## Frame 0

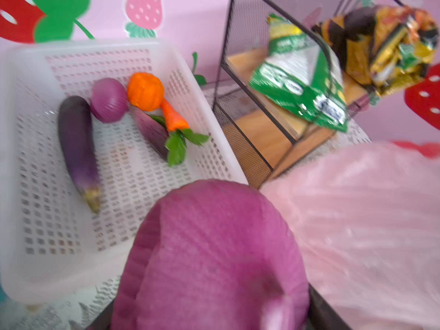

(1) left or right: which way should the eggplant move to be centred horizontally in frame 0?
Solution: right
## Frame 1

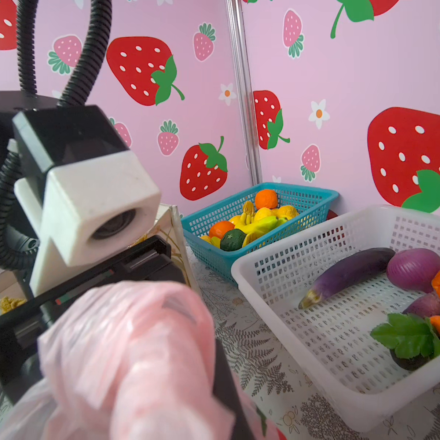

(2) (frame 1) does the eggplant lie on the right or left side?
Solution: right
